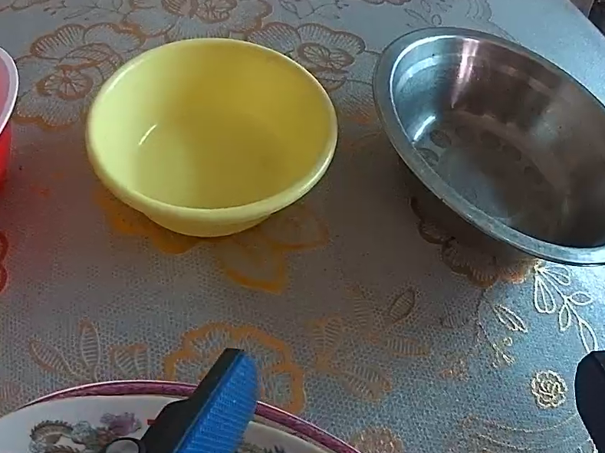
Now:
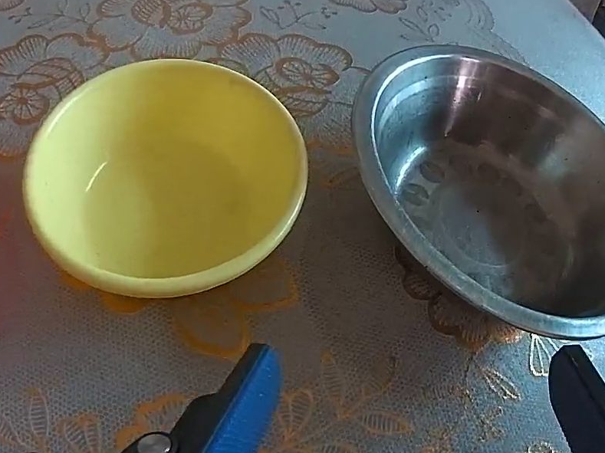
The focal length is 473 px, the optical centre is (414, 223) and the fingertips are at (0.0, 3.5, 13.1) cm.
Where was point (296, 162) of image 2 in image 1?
[326, 120]
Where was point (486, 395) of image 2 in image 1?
[496, 327]
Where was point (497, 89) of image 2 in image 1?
[495, 66]
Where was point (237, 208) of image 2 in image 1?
[271, 162]
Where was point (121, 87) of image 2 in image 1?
[166, 62]
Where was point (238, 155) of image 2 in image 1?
[271, 119]
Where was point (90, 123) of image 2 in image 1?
[139, 91]
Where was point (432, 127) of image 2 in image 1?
[440, 100]
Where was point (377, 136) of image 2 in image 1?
[394, 102]
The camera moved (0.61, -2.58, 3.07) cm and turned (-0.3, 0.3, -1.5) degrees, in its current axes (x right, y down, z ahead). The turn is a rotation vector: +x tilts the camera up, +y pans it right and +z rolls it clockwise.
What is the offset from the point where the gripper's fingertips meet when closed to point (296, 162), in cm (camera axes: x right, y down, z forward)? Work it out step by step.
In image 1: (326, 120)
Lens distortion: small
With the camera's turn undone = (326, 120) rotated by (0.3, -0.3, 1.5) degrees = (326, 115)
Disparity in y = 115 - 162 = -47 px
Pixels from centre = 115 - 223 = -108 px
Depth = (focal length * move down - pixels from centre * move ahead) / disparity = (473 * (-2.58) - (-108) * 3.07) / (-47) = (-1220.34 - (-331.56)) / (-47) = -888.78 / (-47) = 18.9 cm
Right of the camera: about -4.9 cm
Down from the camera: about -2.5 cm
From the fingertips = (right, down, depth) - fingertips = (-4.9, -2.5, 18.9) - (0.0, 3.5, 13.1) = (-4.9, -6.0, 5.8) cm
Between the fingers? no
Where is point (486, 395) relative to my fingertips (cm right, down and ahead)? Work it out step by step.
In image 1: (496, 327)
Lens distortion: too large to triangulate
Depth: about 20.3 cm
Right of the camera: about 3.3 cm
Down from the camera: about 7.9 cm
From the fingertips = (right, down, depth) - fingertips = (3.3, 7.9, 20.3) - (0.0, 3.5, 13.1) = (3.3, 4.4, 7.2) cm
Between the fingers? no
